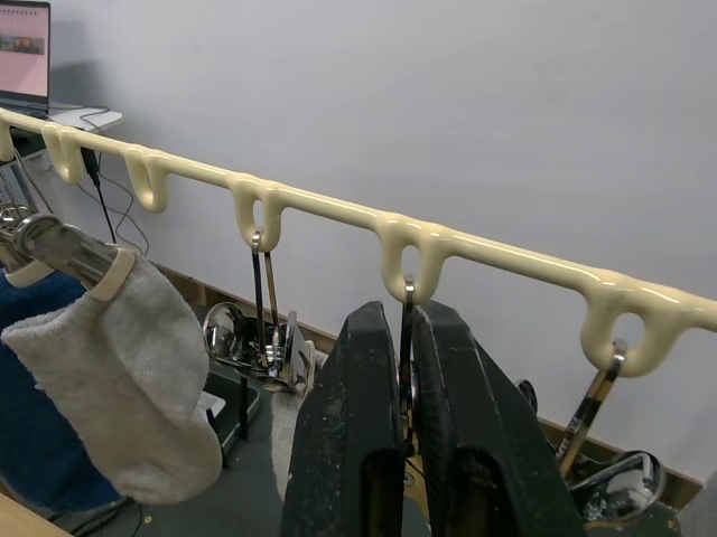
sensor-to-point <583, 68> distance:
65.2 centimeters.
closest to lens, point <341, 420> or point <422, 228>:
Point <341, 420>.
more distant of point <178, 299> / point <378, 349>:
Point <178, 299>.
point <415, 281> z distance from camera:
10.8 centimeters.
Distance (point <178, 299>, point <341, 420>):
17.6 centimeters.
line length point <583, 68> to point <422, 228>:
69.3 centimeters.
point <592, 309> depth (from camera):
10.2 centimeters.
